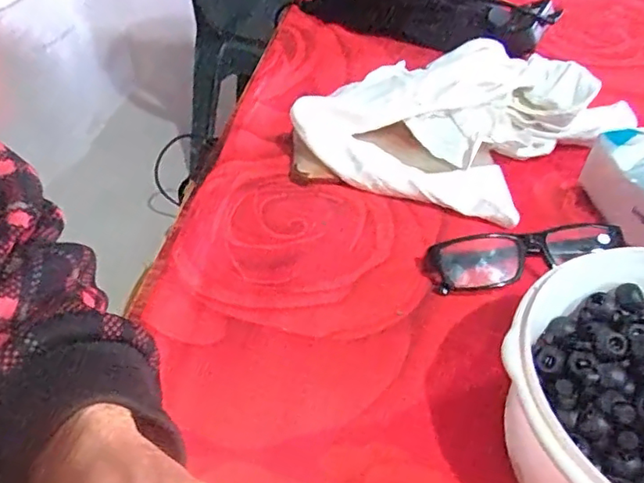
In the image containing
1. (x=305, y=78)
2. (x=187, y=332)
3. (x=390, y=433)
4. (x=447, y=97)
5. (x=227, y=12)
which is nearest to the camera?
(x=390, y=433)

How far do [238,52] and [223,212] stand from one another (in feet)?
2.400

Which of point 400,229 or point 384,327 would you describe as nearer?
point 384,327

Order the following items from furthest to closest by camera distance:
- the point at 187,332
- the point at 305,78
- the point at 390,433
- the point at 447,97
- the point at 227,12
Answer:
the point at 227,12 → the point at 305,78 → the point at 447,97 → the point at 187,332 → the point at 390,433

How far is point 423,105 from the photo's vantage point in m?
0.469

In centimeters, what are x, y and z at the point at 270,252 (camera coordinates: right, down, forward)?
(-3.5, 0.7, 39.1)

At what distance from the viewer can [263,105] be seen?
532mm

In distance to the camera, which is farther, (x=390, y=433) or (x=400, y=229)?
(x=400, y=229)

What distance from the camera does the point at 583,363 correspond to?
0.290 metres

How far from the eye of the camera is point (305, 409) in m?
0.313

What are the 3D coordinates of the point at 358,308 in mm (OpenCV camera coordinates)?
(23, 42, 361)

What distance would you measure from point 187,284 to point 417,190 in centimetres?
18.4

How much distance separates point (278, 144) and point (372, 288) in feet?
0.590

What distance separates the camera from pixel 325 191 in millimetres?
446

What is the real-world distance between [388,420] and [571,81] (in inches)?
12.89

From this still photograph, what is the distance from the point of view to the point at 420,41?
0.665 m

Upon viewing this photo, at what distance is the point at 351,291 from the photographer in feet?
1.211

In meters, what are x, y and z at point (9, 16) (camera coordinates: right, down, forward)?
(-1.071, -0.775, 2.029)

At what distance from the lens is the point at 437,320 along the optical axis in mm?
357

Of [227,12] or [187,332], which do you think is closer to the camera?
[187,332]

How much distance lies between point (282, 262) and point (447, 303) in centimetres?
11.2

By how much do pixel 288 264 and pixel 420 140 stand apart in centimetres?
17.4

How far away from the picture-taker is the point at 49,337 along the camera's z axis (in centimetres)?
22.3
